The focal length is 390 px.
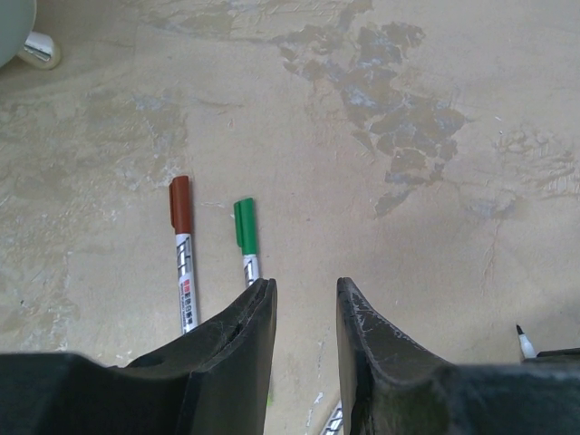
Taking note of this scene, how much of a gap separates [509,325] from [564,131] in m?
0.177

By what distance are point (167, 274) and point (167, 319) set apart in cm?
3.1

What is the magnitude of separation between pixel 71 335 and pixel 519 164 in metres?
0.362

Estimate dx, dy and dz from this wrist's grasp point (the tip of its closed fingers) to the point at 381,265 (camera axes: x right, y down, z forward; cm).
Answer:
(6.2, 1.0, 14.1)

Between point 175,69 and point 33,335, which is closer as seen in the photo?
point 33,335

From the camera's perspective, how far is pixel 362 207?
0.975ft

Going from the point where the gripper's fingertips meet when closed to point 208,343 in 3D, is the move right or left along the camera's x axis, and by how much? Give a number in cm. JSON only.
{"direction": "left", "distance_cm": 2.4}

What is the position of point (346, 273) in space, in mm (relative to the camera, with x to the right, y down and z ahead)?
(43, 41, 287)

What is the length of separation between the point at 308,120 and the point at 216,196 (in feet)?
0.305

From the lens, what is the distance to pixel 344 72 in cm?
31.9

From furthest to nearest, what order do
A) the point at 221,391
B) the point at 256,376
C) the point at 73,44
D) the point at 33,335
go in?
the point at 73,44, the point at 33,335, the point at 256,376, the point at 221,391

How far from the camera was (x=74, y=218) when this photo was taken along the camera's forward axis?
0.286 metres

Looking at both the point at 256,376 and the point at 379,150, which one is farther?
the point at 379,150

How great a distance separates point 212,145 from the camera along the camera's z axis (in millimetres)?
302

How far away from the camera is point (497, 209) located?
0.990 feet

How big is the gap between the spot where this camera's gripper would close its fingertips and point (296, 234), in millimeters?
144

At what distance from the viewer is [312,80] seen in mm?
316

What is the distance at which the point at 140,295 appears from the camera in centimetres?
27.8

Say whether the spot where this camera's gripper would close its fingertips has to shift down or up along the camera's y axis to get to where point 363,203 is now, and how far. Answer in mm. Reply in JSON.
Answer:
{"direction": "up", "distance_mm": 36}

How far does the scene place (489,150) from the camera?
1.023 ft

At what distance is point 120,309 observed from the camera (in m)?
0.276

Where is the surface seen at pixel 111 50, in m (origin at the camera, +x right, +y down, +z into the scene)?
(-0.136, -0.128, 0.313)

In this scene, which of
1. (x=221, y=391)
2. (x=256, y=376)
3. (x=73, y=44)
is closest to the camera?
(x=221, y=391)

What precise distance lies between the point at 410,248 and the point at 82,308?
9.26 inches

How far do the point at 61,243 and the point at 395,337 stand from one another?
267 mm

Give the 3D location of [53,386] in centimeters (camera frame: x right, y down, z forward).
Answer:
(-1.9, 1.4, 3.3)
